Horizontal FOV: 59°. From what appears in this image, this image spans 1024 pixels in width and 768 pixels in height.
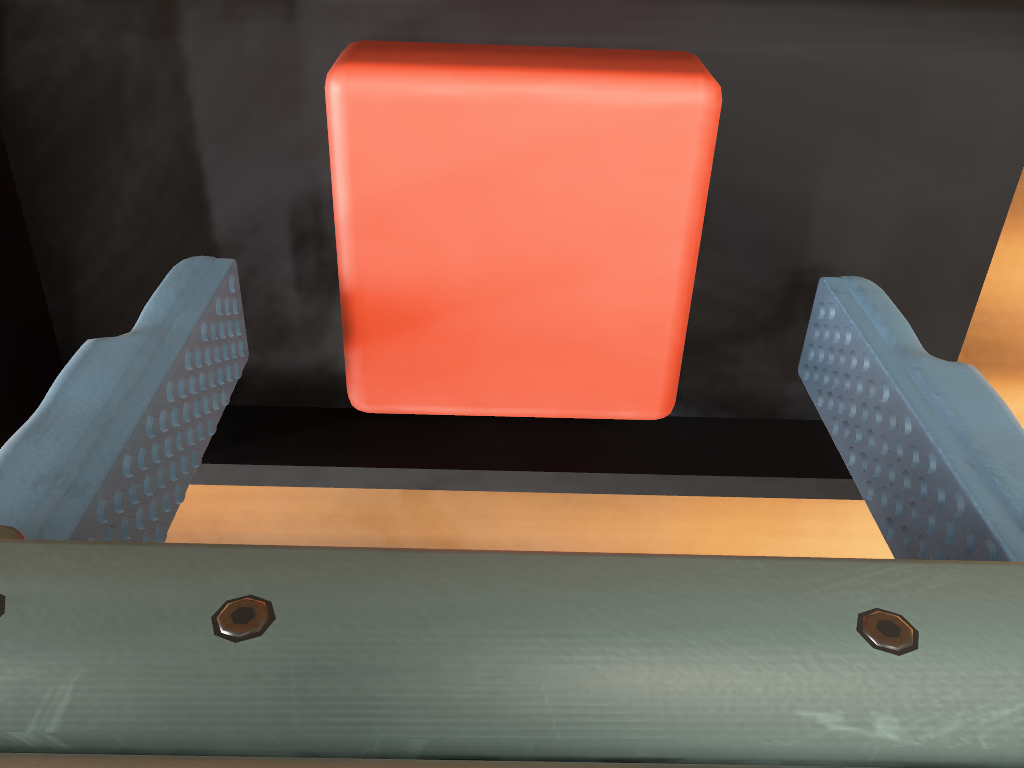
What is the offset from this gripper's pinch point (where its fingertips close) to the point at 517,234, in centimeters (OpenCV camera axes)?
(-0.2, -1.2, -1.8)

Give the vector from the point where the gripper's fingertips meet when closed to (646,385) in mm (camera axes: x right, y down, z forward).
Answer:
(21, 12, -3)

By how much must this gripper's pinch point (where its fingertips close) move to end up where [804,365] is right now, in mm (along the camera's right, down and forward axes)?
(50, 9, 1)

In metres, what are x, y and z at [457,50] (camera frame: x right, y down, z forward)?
(-0.009, -0.052, 0.143)

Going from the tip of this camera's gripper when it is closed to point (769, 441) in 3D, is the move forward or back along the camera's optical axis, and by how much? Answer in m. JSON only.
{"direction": "forward", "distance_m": 0.021}

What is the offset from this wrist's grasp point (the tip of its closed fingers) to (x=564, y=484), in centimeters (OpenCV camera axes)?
(0.7, 3.1, 1.1)

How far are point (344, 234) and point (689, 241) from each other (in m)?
0.055

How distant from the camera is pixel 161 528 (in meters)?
0.122

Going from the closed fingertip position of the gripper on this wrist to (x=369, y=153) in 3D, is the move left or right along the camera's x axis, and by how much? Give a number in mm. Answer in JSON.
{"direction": "left", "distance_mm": 24}

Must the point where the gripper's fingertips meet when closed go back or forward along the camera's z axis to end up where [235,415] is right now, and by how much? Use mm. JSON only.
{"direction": "forward", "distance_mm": 22}

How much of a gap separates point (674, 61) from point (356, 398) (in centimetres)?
7.7

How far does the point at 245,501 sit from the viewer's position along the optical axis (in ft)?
0.726

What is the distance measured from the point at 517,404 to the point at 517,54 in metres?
0.059

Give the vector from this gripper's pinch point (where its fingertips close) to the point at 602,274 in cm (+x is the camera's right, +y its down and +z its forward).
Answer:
(1.2, -0.6, -1.4)

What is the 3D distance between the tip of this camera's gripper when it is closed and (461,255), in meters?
0.021

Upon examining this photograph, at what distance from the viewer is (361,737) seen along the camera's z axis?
0.203 feet

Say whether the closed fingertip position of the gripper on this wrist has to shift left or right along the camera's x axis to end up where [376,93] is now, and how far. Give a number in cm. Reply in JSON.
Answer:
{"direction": "left", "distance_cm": 2.3}

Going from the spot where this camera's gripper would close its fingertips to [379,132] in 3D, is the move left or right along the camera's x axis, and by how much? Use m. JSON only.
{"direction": "left", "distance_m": 0.023}

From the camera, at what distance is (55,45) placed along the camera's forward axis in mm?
151

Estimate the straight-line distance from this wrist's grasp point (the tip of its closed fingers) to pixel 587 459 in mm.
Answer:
32
